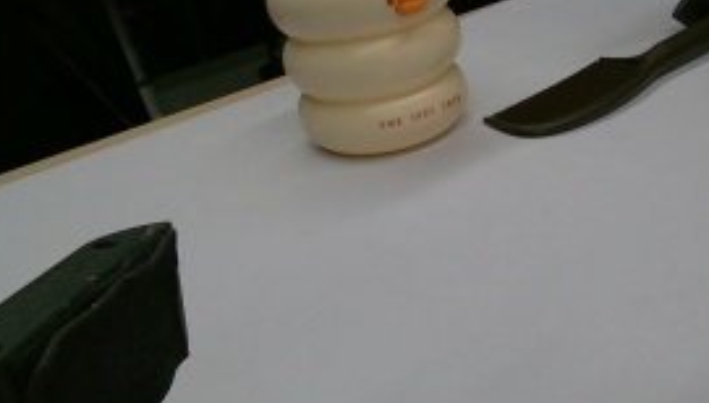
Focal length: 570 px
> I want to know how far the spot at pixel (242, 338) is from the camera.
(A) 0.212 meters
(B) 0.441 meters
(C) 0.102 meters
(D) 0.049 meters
A
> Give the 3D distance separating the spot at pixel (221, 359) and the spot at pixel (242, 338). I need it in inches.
0.4 inches
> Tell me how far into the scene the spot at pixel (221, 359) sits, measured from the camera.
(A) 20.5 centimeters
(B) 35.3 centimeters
A
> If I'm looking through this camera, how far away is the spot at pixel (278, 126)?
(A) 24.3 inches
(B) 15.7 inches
B
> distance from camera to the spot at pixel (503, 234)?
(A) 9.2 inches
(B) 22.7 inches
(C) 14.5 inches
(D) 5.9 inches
A
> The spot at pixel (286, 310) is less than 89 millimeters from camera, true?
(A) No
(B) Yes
A
